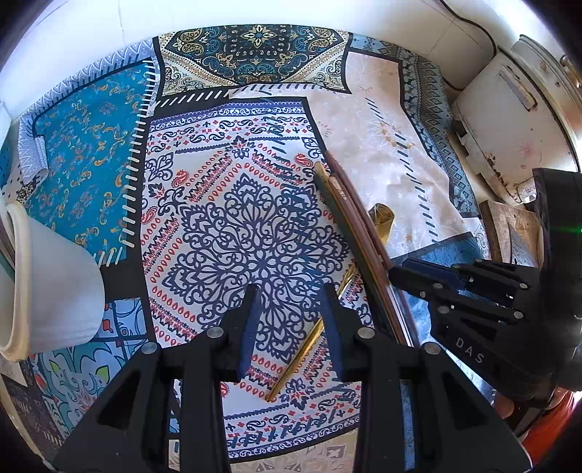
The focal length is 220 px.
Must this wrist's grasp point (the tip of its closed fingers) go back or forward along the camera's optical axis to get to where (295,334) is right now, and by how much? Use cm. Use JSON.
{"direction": "forward", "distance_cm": 1.9}

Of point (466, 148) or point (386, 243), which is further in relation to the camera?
point (466, 148)

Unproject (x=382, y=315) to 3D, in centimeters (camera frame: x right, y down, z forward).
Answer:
(7.3, 6.5, 16.3)

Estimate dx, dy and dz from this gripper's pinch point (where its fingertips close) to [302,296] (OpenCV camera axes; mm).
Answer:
(8, 10, 28)

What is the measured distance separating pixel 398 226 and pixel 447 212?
0.274 feet

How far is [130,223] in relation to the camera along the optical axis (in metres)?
0.144

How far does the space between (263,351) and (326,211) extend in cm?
11.8

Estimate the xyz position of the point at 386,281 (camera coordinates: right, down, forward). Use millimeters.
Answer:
(74, 36, 161)

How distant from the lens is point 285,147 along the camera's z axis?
0.195 metres

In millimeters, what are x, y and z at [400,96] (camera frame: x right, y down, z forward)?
(164, -207, 260)

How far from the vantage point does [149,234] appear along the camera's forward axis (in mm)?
144

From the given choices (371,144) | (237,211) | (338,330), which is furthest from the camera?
(371,144)

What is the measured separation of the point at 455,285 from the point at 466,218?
16.0 centimetres

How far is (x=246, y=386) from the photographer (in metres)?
0.130

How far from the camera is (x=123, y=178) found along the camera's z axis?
152 millimetres

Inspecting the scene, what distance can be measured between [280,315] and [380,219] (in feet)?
0.361

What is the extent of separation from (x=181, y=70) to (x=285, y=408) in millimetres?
361

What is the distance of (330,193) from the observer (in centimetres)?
17.7

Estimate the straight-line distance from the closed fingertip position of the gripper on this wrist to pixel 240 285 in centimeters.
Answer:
4.1

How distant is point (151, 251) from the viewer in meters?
0.141

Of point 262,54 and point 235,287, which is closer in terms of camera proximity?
point 235,287

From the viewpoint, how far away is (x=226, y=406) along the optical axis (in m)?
0.121

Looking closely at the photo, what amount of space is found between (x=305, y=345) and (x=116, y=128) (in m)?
0.274

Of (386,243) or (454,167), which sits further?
(454,167)

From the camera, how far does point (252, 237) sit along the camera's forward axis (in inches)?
6.42

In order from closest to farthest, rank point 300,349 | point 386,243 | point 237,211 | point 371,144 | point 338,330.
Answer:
point 338,330
point 300,349
point 237,211
point 386,243
point 371,144

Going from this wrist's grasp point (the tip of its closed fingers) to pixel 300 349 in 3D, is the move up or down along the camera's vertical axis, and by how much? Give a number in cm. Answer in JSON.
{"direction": "down", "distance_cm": 4.8}
